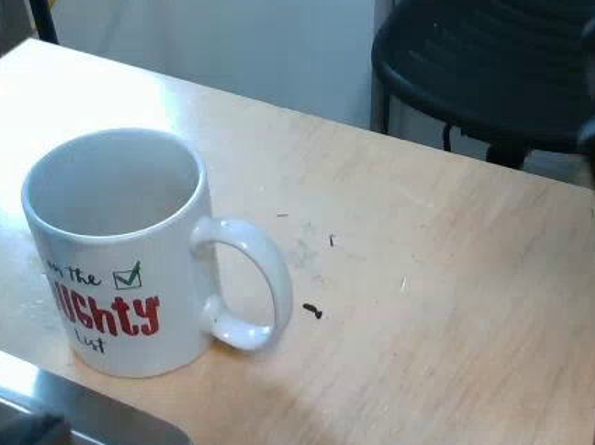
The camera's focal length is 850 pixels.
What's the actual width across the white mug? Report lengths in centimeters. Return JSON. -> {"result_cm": 9.2}
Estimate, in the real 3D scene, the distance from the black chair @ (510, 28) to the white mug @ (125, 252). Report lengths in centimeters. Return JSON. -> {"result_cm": 74.5}
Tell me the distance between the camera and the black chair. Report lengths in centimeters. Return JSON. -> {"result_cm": 97.6}
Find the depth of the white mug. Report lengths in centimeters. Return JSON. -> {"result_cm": 35.3}
